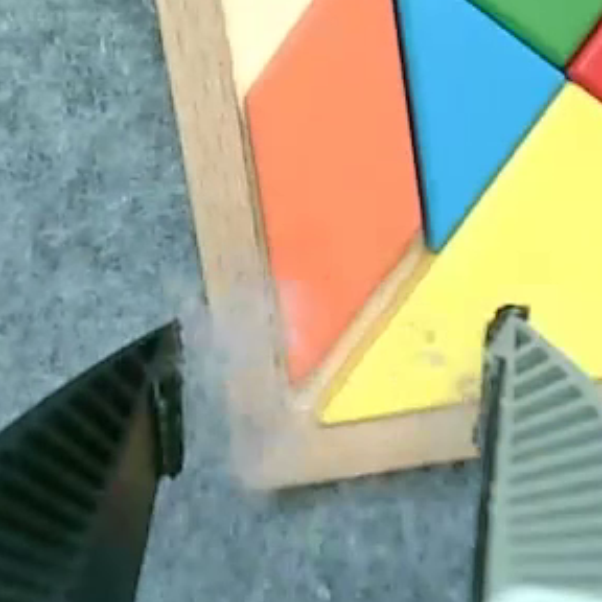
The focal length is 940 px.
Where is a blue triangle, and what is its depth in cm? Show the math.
Pixel: (477, 86)
Edges: (410, 99), (561, 80)
Apparent size = sqrt((561 - 410)**2 + (99 - 80)**2) = 152 px
Real size ~ 2.4 cm
Distance from the camera = focal length * real size / apparent size = 940 * 2.4 / 152 = 14.8 cm
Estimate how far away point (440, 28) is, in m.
0.147
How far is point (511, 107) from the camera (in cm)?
14.9
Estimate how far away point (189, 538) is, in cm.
16.7
